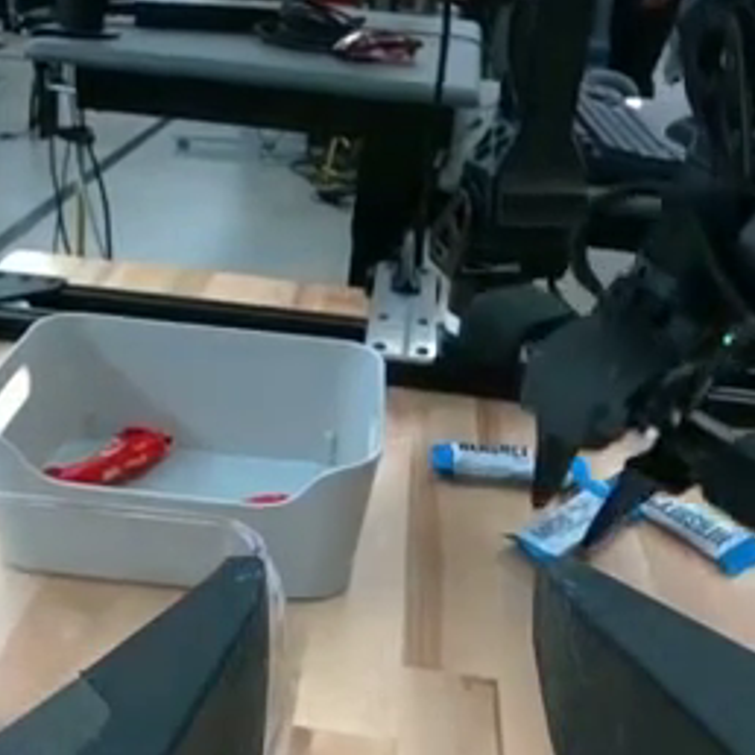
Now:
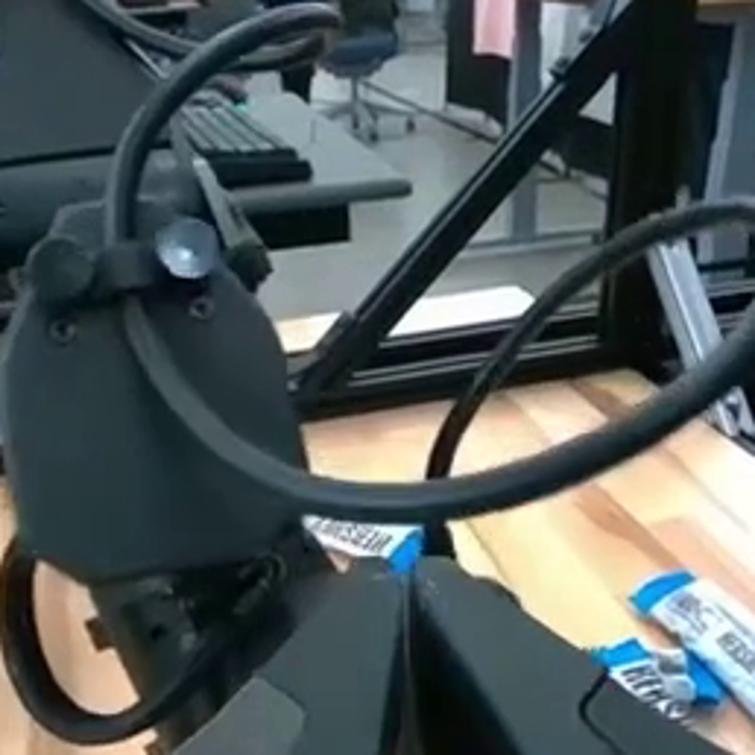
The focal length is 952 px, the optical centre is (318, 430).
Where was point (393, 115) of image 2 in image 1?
hidden
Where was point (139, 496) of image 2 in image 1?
moved
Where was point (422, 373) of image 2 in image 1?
out of view
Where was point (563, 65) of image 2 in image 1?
out of view
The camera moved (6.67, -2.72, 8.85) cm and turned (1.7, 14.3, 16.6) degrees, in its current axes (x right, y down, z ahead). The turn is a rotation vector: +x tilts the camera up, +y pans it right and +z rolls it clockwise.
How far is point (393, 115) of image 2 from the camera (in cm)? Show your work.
Same point in image 1: hidden, so can't triangulate
Depth by eye: about 476.2 cm
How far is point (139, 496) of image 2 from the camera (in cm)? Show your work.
Same point in image 1: it moved, so can't triangulate
Depth by eye: about 18.2 cm
